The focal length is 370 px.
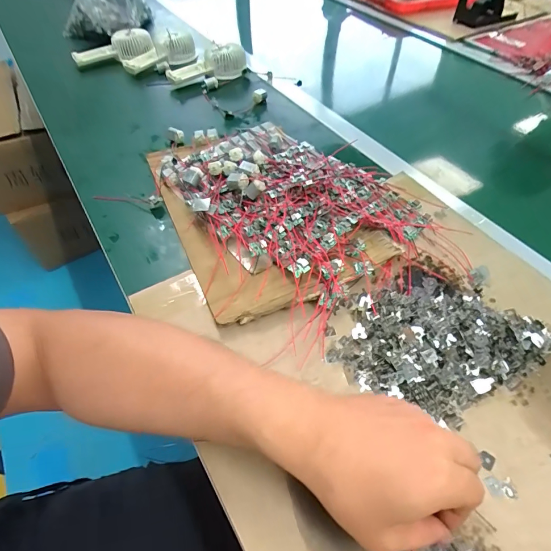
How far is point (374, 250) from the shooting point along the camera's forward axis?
1.387 feet

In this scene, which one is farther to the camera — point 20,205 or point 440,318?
point 20,205

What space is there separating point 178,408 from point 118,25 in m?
0.912

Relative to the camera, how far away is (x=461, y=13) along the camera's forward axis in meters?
0.900

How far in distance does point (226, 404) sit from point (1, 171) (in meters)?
1.258

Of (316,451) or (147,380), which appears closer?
(316,451)

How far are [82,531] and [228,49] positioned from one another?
2.675 ft

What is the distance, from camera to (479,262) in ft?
1.387

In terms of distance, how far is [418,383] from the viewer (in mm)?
329

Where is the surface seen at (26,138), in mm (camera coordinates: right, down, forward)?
(-735, -403, 1084)

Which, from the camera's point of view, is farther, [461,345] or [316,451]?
[461,345]

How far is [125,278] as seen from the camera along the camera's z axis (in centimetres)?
42.4

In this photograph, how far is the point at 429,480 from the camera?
21.3 centimetres

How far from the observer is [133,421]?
287 mm

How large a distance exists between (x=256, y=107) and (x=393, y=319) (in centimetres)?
49.2

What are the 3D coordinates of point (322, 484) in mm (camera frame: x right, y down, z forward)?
(30, 130, 229)

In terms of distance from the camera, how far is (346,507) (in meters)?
0.223

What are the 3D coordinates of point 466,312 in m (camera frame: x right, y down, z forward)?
(0.181, 0.035, 0.348)

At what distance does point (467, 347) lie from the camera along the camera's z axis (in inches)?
13.32

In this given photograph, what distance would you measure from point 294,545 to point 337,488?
0.255 ft

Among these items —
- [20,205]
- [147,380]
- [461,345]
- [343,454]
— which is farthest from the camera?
[20,205]

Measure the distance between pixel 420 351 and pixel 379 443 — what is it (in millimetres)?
132

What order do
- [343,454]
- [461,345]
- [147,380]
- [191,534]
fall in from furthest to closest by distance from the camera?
[191,534]
[461,345]
[147,380]
[343,454]
